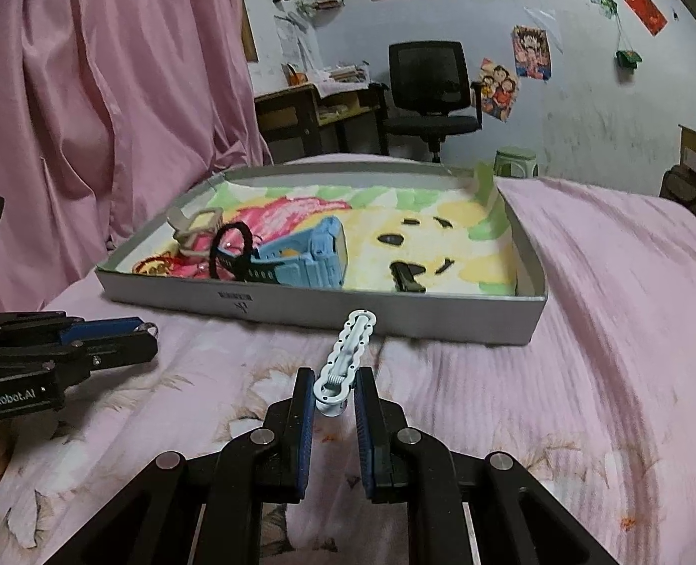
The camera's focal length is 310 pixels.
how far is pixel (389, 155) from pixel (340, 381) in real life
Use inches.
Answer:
82.9 inches
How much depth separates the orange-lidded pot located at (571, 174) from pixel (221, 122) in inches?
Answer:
This photo doesn't show any orange-lidded pot.
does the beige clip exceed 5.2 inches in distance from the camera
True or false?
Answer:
True
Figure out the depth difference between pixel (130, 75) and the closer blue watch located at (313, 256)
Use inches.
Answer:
13.9 inches
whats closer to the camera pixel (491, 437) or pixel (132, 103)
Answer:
Pixel (491, 437)
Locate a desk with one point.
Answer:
(308, 111)
